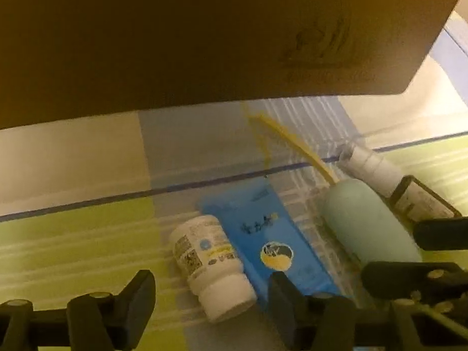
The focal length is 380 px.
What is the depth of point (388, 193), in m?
0.218
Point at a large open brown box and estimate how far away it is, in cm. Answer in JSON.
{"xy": [173, 29], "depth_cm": 18.8}
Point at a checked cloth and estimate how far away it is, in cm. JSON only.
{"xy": [12, 250], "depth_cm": 18.1}
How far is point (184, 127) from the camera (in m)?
0.236
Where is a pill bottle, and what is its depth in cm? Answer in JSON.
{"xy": [211, 271], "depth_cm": 16.0}
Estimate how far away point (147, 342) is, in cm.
16.7
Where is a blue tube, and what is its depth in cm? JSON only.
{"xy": [274, 246], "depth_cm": 19.6}
